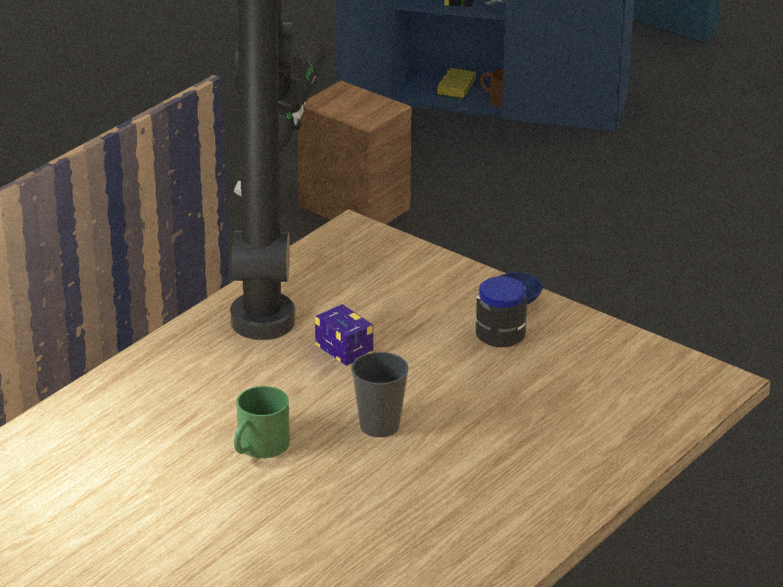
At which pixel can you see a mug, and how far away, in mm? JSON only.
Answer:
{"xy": [262, 422], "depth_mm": 3516}

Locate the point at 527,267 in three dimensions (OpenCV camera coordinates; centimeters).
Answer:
(31.1, -5.9, 523.1)

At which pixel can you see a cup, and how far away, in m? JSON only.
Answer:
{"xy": [380, 391], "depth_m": 3.540}

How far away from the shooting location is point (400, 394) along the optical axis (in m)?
3.566

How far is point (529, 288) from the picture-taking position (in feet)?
12.981

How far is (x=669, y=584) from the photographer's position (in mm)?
4281

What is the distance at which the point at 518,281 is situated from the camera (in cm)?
381.7

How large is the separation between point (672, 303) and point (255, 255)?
1.593m

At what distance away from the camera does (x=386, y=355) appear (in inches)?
141.88

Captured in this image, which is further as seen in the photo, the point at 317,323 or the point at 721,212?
the point at 721,212

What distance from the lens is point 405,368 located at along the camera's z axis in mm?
3577

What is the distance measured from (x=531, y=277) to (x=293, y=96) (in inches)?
20.41

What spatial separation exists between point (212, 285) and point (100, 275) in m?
0.344

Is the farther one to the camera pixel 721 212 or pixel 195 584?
pixel 721 212

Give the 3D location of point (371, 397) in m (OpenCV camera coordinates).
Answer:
(-0.031, 0.162, 3.551)

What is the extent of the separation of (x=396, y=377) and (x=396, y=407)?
0.187 ft

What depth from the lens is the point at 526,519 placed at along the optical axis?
3426mm

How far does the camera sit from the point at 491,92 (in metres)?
5.867

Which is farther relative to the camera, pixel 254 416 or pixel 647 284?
pixel 647 284
